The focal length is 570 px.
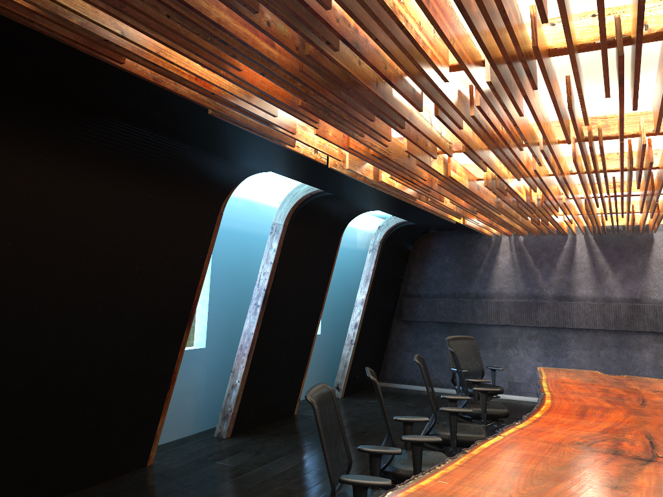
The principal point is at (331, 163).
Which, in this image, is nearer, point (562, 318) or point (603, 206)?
point (603, 206)

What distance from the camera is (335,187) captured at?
674cm

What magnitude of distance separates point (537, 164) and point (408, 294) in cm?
691

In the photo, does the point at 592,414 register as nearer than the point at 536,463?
No

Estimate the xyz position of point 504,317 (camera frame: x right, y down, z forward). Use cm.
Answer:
(321, 287, 1056)

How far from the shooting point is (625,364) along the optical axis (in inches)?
376

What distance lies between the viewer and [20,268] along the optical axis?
4.26 m

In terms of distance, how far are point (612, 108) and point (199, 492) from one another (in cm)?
521

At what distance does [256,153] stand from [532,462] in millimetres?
3210

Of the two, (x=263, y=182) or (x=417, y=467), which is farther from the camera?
(x=263, y=182)

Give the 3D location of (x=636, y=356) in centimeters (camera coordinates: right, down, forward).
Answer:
(511, 323, 951)

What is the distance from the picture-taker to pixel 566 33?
240cm

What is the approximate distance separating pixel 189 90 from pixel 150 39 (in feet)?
2.18

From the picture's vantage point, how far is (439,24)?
237cm

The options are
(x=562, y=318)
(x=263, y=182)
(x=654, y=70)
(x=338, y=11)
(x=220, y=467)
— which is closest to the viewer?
(x=338, y=11)

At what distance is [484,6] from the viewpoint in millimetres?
2179

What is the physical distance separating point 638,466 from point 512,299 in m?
7.26

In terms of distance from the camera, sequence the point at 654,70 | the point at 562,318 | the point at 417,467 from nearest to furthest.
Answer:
the point at 417,467, the point at 654,70, the point at 562,318

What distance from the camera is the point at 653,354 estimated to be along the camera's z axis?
9.42 metres

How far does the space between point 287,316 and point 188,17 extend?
611cm

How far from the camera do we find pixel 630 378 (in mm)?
7372

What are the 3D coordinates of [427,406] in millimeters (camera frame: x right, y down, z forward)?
(1591, 4028, 9394)

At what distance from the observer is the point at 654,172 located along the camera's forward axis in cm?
796
